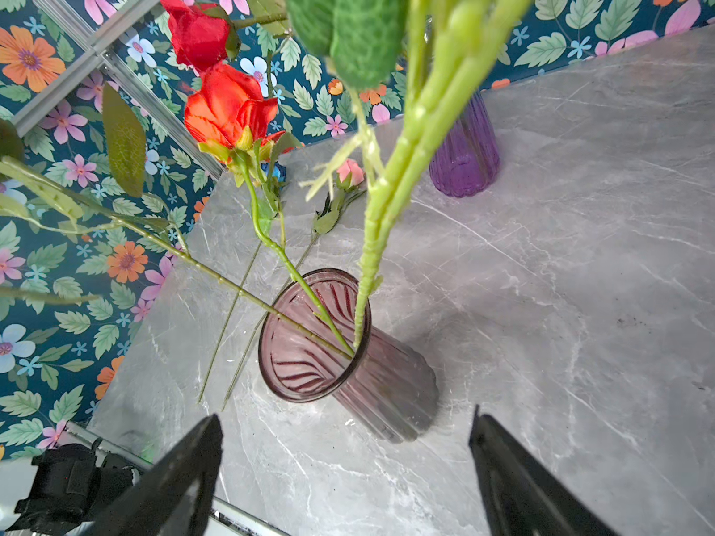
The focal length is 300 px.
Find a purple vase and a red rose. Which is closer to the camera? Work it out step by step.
Purple vase: at (466, 161), depth ≈ 43.5 cm
Red rose: at (201, 32), depth ≈ 25.7 cm
Comparison: 25.7 < 43.5
Answer: red rose
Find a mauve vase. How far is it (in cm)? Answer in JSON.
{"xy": [383, 386], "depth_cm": 26.0}
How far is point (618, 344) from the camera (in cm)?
30.6
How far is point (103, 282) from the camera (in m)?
0.748
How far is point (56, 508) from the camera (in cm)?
38.2
